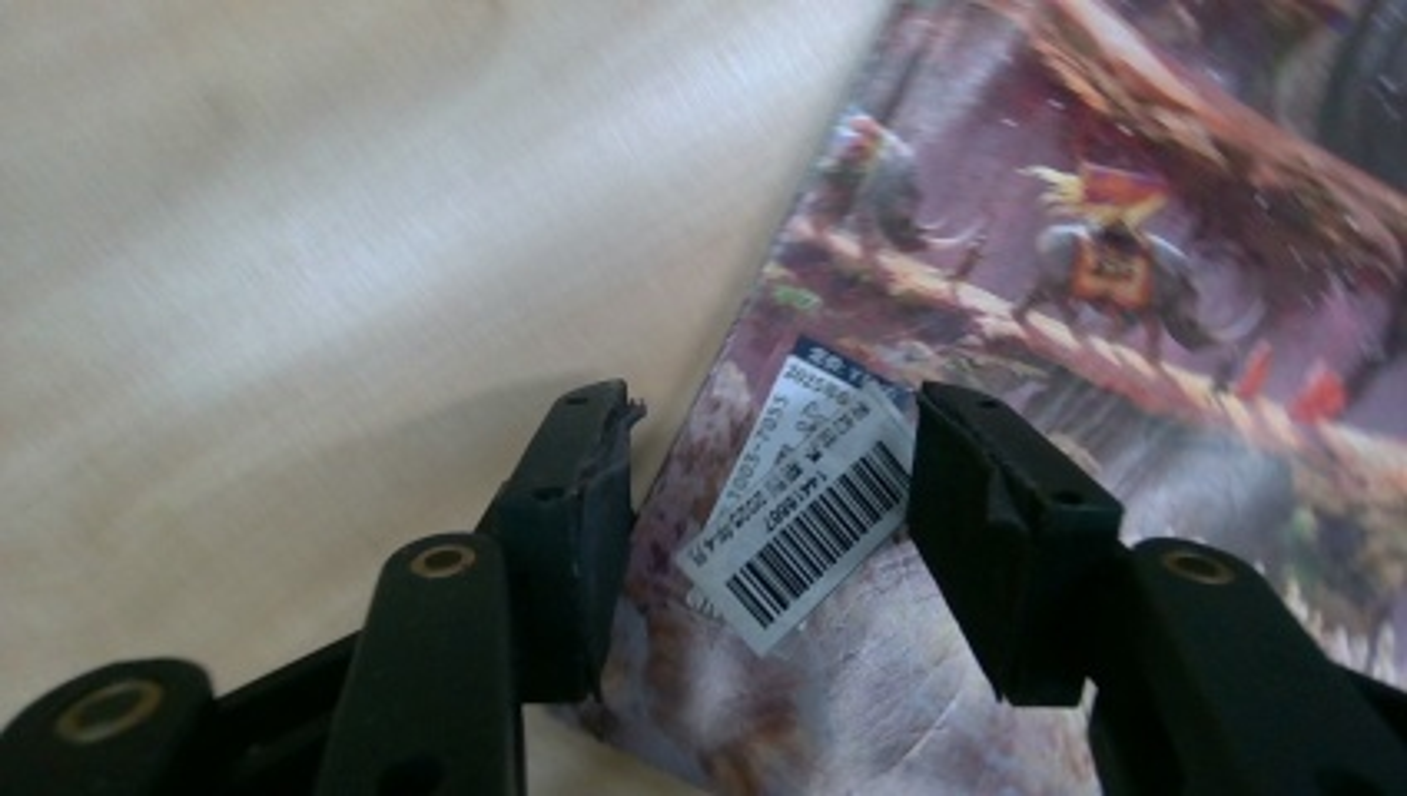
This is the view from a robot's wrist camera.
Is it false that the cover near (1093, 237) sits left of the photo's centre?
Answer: yes
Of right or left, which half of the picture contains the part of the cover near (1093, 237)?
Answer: right
